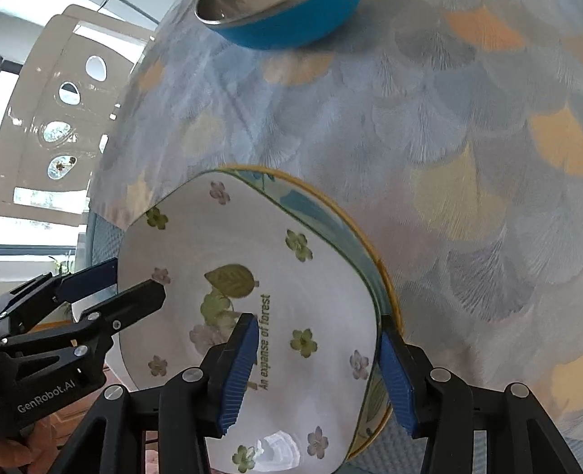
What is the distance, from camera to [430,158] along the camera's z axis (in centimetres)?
13.9

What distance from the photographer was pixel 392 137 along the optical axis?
150 mm

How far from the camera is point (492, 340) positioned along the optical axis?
11.2cm

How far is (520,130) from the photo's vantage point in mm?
113

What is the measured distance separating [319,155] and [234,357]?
0.423 feet

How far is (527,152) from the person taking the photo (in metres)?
0.111

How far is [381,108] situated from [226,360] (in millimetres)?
159

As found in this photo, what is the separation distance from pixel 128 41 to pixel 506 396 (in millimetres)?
592

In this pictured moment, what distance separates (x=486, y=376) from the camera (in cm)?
11.1

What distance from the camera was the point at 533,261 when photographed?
10.8 cm

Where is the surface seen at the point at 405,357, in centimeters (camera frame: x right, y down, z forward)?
(3.9, 4.1, 8.4)

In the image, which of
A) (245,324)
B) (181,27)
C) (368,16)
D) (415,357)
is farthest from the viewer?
(181,27)

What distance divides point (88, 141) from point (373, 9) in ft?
1.386

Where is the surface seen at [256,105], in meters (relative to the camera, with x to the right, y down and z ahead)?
(-0.028, -0.100, 0.195)

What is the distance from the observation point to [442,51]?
5.31 inches

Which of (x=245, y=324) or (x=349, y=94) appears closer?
(x=245, y=324)

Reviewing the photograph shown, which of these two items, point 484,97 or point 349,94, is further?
point 349,94

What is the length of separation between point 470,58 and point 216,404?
223 mm

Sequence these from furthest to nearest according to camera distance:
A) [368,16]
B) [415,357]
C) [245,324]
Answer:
1. [368,16]
2. [245,324]
3. [415,357]

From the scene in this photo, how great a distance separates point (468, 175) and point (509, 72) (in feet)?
0.281

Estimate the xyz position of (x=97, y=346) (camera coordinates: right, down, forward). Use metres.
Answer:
(-0.094, 0.051, 0.102)

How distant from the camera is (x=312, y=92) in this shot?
176 millimetres

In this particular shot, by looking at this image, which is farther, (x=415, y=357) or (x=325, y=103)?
(x=325, y=103)
